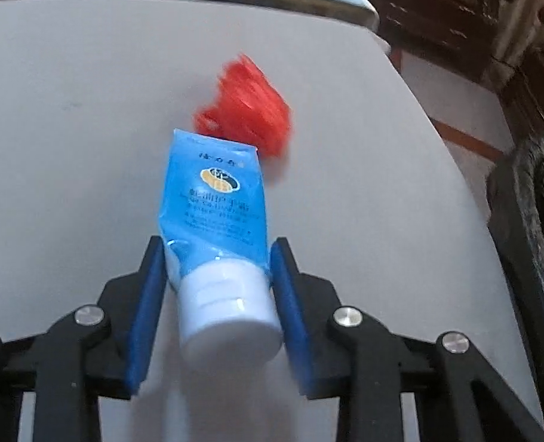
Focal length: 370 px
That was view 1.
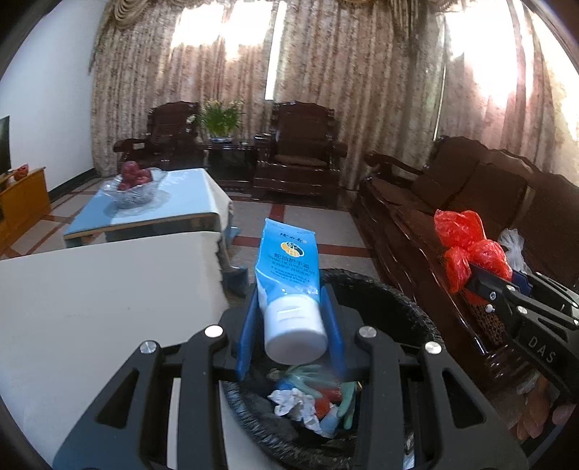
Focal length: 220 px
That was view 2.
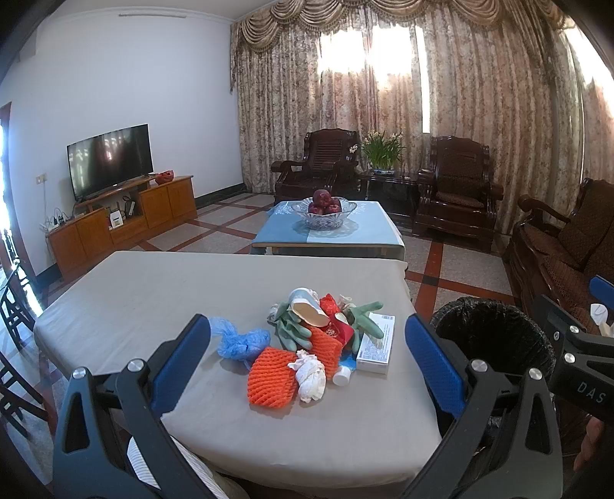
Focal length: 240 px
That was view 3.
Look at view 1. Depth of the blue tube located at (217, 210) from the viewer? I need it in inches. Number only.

5.1

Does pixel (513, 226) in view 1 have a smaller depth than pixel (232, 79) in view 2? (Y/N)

Y

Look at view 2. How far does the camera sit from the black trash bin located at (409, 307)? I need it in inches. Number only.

13.0

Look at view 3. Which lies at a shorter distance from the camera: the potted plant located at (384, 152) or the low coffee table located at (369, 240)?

low coffee table

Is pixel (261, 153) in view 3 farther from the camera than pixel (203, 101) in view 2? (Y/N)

Y

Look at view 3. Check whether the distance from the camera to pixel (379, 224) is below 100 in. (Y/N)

Y

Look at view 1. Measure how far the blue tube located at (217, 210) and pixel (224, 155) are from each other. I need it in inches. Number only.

1.8

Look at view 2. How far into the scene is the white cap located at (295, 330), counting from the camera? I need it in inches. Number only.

3.1

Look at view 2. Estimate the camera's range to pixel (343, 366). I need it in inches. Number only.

2.5

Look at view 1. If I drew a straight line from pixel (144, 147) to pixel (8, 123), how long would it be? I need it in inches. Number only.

4.4

